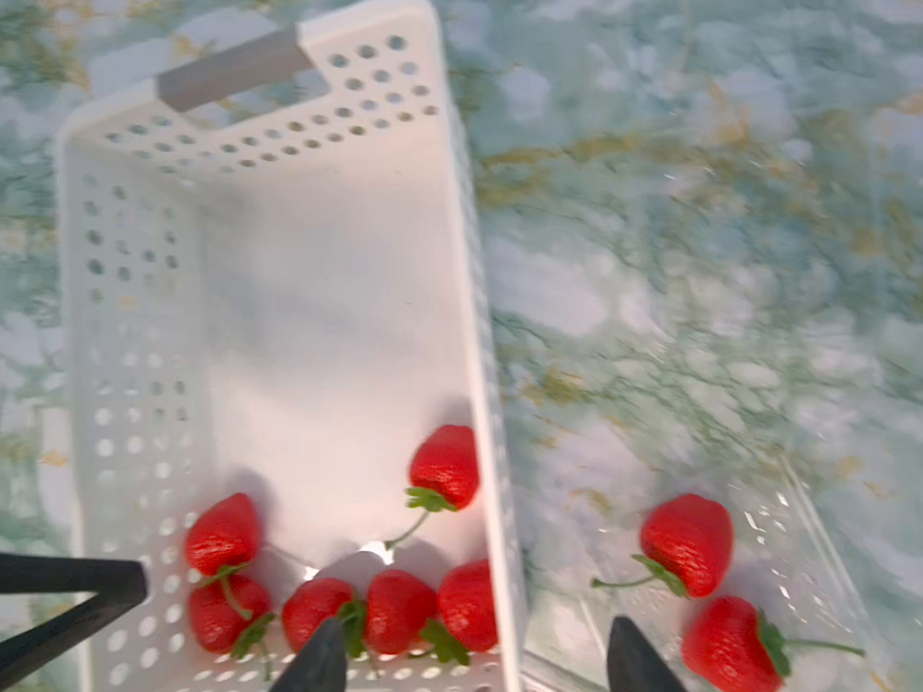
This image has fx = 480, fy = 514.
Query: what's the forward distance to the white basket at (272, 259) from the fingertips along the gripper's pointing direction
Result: roughly 23.8 cm
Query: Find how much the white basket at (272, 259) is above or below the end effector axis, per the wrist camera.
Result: up 1.4 cm
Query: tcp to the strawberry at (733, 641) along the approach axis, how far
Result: roughly 7.6 cm
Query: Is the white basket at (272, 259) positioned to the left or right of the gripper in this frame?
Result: left
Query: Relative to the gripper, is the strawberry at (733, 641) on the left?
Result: no
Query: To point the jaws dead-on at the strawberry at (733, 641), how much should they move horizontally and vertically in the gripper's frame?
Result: right 11.8 cm, down 10.3 cm
